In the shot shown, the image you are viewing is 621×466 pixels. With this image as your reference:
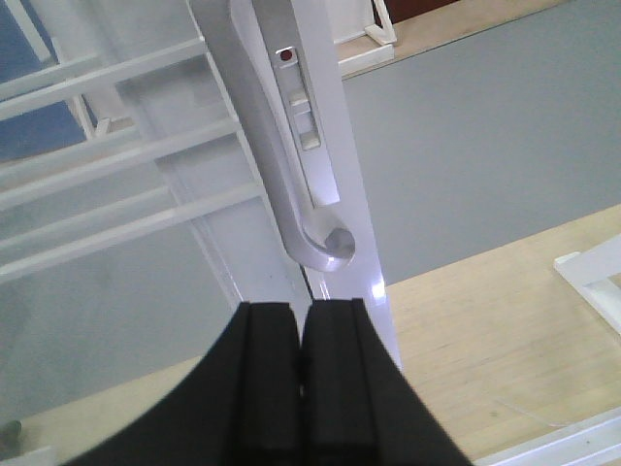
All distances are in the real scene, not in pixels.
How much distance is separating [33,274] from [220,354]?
1.381 feet

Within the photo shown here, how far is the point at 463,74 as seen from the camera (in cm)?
231.0

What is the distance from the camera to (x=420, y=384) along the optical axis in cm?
110.2

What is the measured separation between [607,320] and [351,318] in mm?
1263

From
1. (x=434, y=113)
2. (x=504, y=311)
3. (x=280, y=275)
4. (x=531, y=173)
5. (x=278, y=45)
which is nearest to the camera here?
(x=278, y=45)

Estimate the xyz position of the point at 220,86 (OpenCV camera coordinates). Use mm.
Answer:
(-58, -96, 370)

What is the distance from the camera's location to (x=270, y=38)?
355 millimetres

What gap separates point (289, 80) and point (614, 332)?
1.100 metres

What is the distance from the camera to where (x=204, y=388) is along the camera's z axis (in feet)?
0.266

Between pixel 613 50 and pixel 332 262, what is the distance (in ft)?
7.536

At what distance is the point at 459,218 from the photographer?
1548mm

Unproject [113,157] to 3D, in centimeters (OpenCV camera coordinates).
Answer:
(-14.7, -4.4, 38.7)

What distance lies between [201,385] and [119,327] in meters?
0.503

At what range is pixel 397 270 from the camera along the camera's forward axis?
142.6 centimetres

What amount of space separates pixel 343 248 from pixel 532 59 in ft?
7.278

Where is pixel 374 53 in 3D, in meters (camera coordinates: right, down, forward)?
(0.422, -0.857, 2.600)

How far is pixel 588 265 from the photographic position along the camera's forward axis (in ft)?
3.713

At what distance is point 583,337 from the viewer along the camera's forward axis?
3.628 ft

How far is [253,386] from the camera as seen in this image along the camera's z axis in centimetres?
8.5

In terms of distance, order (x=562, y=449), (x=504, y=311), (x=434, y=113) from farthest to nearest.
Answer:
(x=434, y=113) → (x=504, y=311) → (x=562, y=449)

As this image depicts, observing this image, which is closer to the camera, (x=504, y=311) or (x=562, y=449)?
(x=562, y=449)

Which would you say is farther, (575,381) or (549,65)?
(549,65)

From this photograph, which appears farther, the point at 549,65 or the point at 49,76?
the point at 549,65
